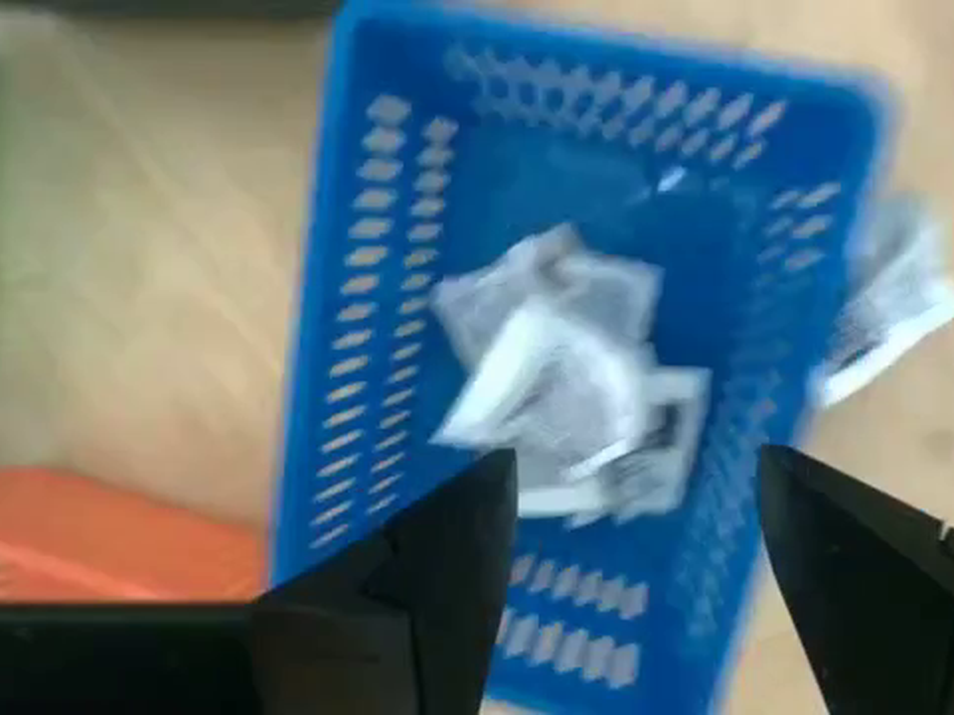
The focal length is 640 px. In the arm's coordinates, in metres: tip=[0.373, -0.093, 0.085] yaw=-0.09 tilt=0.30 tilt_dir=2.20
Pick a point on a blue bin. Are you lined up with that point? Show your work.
Blue bin: at (392, 298)
Spot straight below the gripper: (661, 396)
Offset right in the image ≈ -0.071 m
Offset up in the image ≈ 0.027 m
Image right, in the arm's axes = (cos(yaw), sin(yaw)) = (cos(-0.09), sin(-0.09)) = (0.996, -0.090)
Image up, in the arm's axes = (-sin(yaw), cos(yaw)) = (0.090, 0.996)
Move = offset right × image right + offset up × image up = -0.071 × (0.996, -0.090) + 0.027 × (0.090, 0.996) = (-0.068, 0.033) m
New position = tip + move = (0.373, -0.093) + (-0.068, 0.033) = (0.305, -0.060) m
Length of the move = √((-0.068)² + 0.033²) = 0.076 m
Lined up (within 0.02 m)? 0.076 ≥ 0.02, so no
